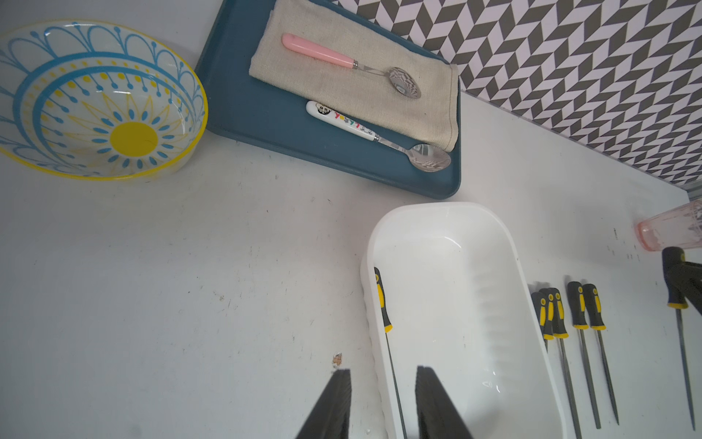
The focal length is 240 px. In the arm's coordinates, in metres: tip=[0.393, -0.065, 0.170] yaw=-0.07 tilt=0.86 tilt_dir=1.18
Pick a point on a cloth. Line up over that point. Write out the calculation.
Cloth: pixel (362, 95)
Going straight down, the gripper lands at: (308, 341)
Error right in the picture ≈ 0.046 m
Error up in the picture ≈ 0.280 m
Picture right, in the arm's axes = (cos(yaw), sin(yaw)) = (cos(-0.07), sin(-0.07)) = (0.998, -0.070)
Picture up, in the arm's axes = (-sin(yaw), cos(yaw)) = (0.070, 0.998)
Move = error right * picture right + error up * picture up = 0.046 * (0.998, -0.070) + 0.280 * (0.070, 0.998) = (0.066, 0.276) m
Target = tip + move = (0.393, -0.065) + (0.066, 0.276) = (0.459, 0.211) m
Length of the move = sqrt(0.066^2 + 0.276^2) = 0.284 m
Already lined up (within 0.02 m)? 0.284 >= 0.02, so no
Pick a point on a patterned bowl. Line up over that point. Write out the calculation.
Patterned bowl: pixel (103, 101)
Going straight down, the gripper lands at: (308, 341)
Error right in the picture ≈ -0.201 m
Error up in the picture ≈ 0.195 m
Picture right, in the arm's axes = (cos(yaw), sin(yaw)) = (cos(-0.07), sin(-0.07)) = (0.998, -0.070)
Picture up, in the arm's axes = (-sin(yaw), cos(yaw)) = (0.070, 0.998)
Move = error right * picture right + error up * picture up = -0.201 * (0.998, -0.070) + 0.195 * (0.070, 0.998) = (-0.187, 0.209) m
Target = tip + move = (0.393, -0.065) + (-0.187, 0.209) = (0.206, 0.144) m
Length of the move = sqrt((-0.187)^2 + 0.209^2) = 0.280 m
Already lined up (within 0.02 m)? 0.280 >= 0.02, so no
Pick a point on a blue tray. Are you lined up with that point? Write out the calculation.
Blue tray: pixel (245, 101)
Going straight down, the gripper lands at: (308, 341)
Error right in the picture ≈ -0.090 m
Error up in the picture ≈ 0.239 m
Picture right, in the arm's axes = (cos(yaw), sin(yaw)) = (cos(-0.07), sin(-0.07)) = (0.998, -0.070)
Picture up, in the arm's axes = (-sin(yaw), cos(yaw)) = (0.070, 0.998)
Move = error right * picture right + error up * picture up = -0.090 * (0.998, -0.070) + 0.239 * (0.070, 0.998) = (-0.073, 0.245) m
Target = tip + move = (0.393, -0.065) + (-0.073, 0.245) = (0.320, 0.180) m
Length of the move = sqrt((-0.073)^2 + 0.245^2) = 0.256 m
Lined up (within 0.02 m)? 0.256 >= 0.02, so no
